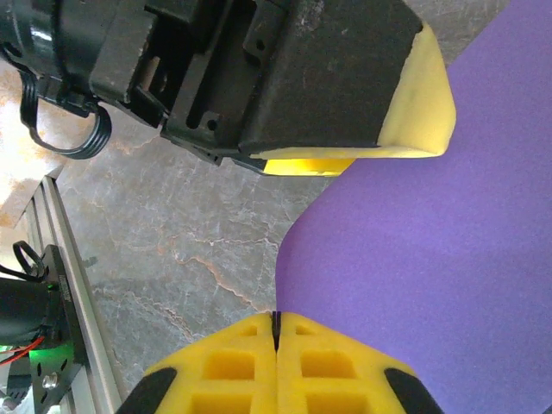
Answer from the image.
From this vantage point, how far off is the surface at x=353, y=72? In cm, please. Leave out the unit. 8.6
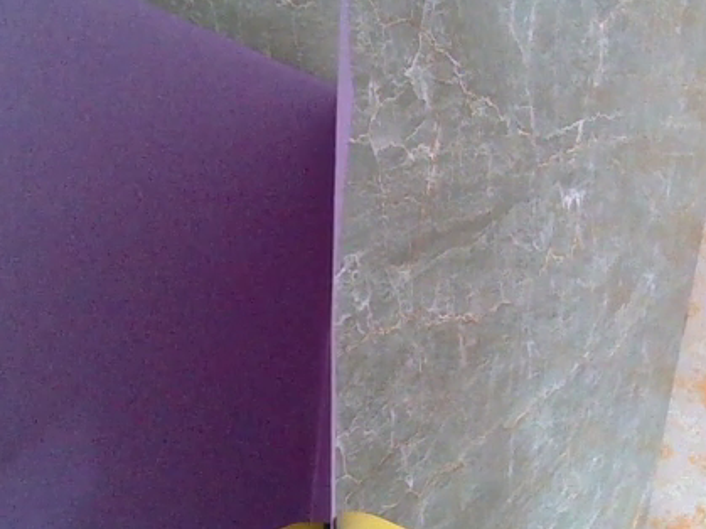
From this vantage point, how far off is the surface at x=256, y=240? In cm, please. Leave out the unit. 13.3
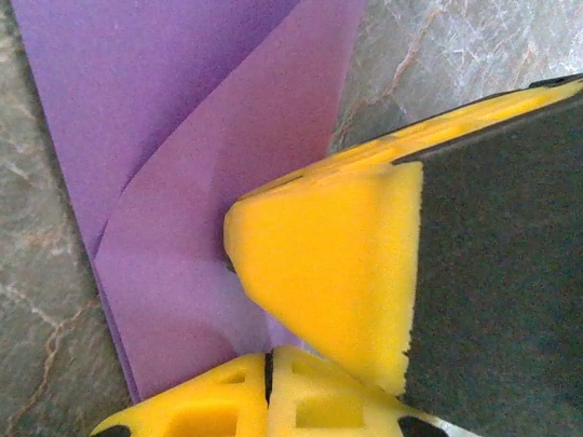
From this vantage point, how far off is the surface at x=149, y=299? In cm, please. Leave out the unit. 7.6
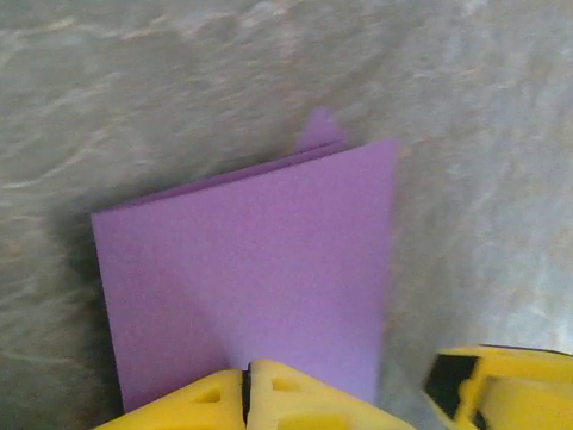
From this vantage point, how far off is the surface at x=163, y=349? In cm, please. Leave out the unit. 8.3
